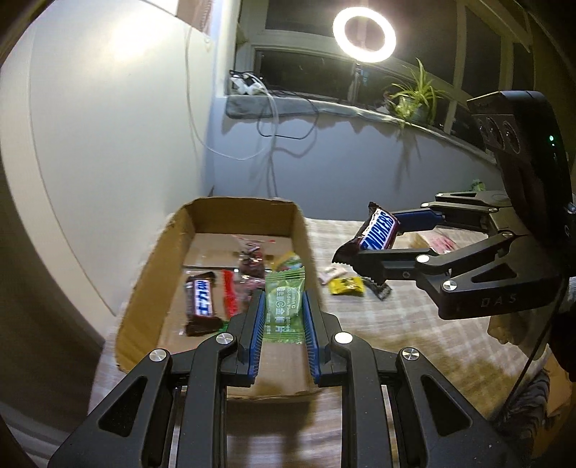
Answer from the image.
Camera-to-open brown cardboard box at x=169, y=244 range?
The estimated depth of the open brown cardboard box at x=169, y=244 from the camera is 250 millimetres.
I'm trying to tell which is farther from the camera, the surface at x=302, y=174 or the surface at x=262, y=310.
From the camera's viewpoint, the farther of the surface at x=302, y=174 and the surface at x=262, y=310 is the surface at x=302, y=174.
Tell me how far into the scene the surface at x=187, y=219 sits, measured from the camera.
The distance between the lens and the surface at x=187, y=219 is 304 millimetres.
distance camera the surface at x=268, y=238
The surface at x=268, y=238 sits 344 millimetres from the camera.
Taking 200 millimetres as the threshold, is the green sachet at x=284, y=309 beyond it from the camera? Yes or no?
No
Give me the range from the camera to the surface at x=127, y=126.
Measured from the camera, the surface at x=127, y=126 is 215 millimetres away.
Determine the distance from the green sachet at x=284, y=309 to the open brown cardboard box at x=169, y=244.
Measured point to point, the green sachet at x=284, y=309 and the open brown cardboard box at x=169, y=244 are 199 millimetres apart.
